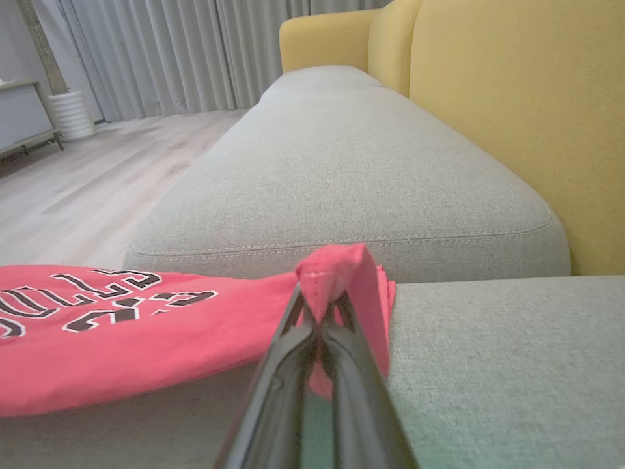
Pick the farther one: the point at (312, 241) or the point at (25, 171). The point at (25, 171).
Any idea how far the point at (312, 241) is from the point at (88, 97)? 391.3 cm.
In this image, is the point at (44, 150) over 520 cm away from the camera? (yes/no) No.
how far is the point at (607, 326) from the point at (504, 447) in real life 11.7 cm.
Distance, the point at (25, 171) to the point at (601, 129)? 282.5 cm.
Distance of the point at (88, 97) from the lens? 325.9 cm.
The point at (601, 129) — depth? 34.4 cm.
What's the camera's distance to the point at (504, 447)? 11.5 cm.
